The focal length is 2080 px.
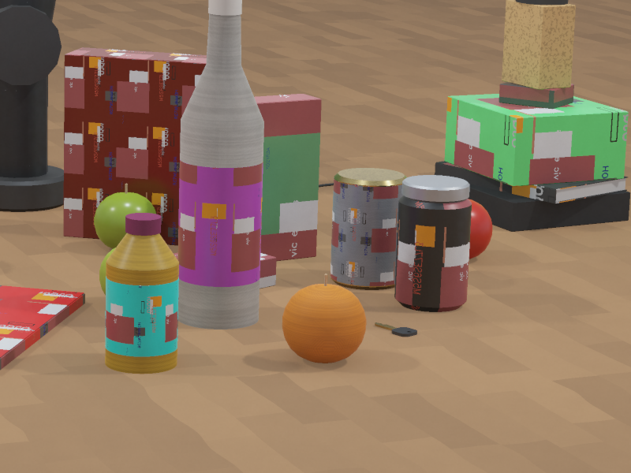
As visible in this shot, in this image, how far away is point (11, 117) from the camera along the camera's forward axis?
92.10 inches

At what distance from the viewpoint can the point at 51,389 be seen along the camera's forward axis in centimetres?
169.8

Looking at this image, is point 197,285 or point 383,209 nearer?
point 197,285

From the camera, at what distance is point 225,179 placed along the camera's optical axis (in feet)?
6.108

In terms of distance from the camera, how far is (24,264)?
210.6 cm

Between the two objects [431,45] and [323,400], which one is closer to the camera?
[323,400]

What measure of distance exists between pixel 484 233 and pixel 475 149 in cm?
24.8

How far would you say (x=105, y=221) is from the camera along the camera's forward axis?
2.149 metres

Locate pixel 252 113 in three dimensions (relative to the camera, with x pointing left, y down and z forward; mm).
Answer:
(56, -111, 1868)

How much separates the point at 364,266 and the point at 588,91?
1.401 m

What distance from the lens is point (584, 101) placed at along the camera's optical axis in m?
2.434

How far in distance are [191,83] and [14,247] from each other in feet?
0.828

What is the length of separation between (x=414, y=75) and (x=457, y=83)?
0.320ft

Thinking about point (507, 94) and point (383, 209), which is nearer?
point (383, 209)

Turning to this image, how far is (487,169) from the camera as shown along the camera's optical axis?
2371 millimetres

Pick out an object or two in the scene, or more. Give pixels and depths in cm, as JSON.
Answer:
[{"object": "key", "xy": [399, 330], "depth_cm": 189.8}, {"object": "bottle", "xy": [142, 299], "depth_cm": 173.5}]

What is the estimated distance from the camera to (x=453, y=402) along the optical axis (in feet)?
5.581

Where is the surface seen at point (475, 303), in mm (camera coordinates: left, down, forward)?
(-155, 65, 2013)
